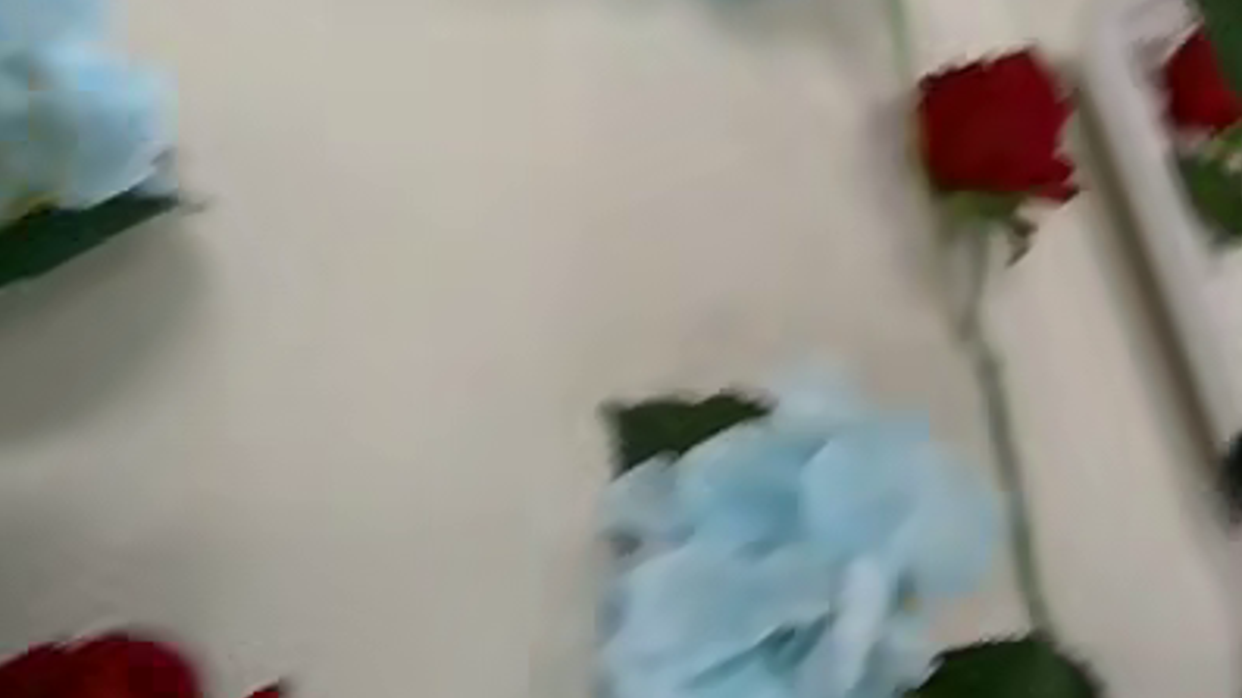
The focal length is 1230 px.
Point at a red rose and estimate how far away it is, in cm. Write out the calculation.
Pixel: (999, 123)
Endpoints: (917, 135), (1064, 125)
Size in the image = sqrt((1064 - 917)^2 + (135 - 125)^2) = 147 px
Real size: about 6.6 cm
Distance = focal length * real size / size in the image = 1230 * 6.6 / 147 = 55.2 cm
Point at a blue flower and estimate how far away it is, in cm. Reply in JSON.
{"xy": [758, 636], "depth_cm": 34.2}
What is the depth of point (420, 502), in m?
0.342
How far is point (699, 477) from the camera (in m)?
0.373
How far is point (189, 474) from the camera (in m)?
0.299
